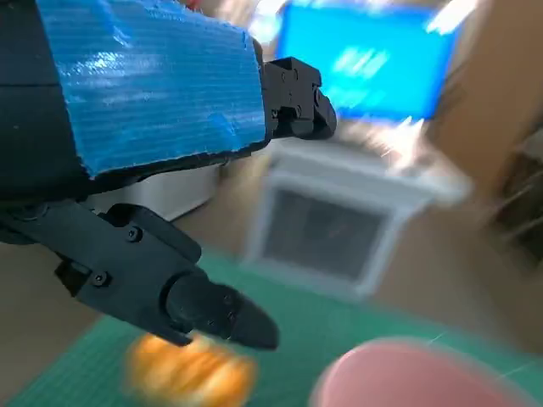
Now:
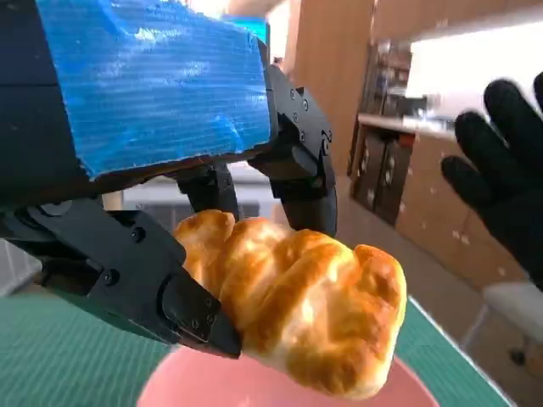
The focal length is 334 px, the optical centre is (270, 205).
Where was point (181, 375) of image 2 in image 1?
[346, 373]
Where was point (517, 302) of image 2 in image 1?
out of view
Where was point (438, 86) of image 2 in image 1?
out of view
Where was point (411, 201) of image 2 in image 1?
out of view
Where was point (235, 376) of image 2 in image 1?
[383, 390]
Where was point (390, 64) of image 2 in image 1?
out of view
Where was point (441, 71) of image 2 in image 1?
out of view
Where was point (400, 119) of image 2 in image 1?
out of view
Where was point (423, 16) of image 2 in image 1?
out of view
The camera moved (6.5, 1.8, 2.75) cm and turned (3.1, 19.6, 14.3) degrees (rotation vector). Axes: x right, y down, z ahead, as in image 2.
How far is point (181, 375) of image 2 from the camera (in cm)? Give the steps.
In image 1: (346, 373)
Lens distortion: small
Corrected for the turn = (346, 373) rotated by (-3.1, -19.6, -14.3) degrees = (273, 379)
Parallax in x = 273 - 181 = 92 px
Pixels from centre = 273 - 270 = 3 px
Depth = (focal length · move right - pixels from centre · move ahead) / parallax = (334 · 6.5 - 3 · 2.75) / 92 = (2171 - 8.25) / 92 = 2162.75 / 92 = 23.5 cm
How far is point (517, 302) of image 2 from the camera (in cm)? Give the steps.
In image 1: out of view, so can't triangulate
Depth by eye ≈ 104.7 cm
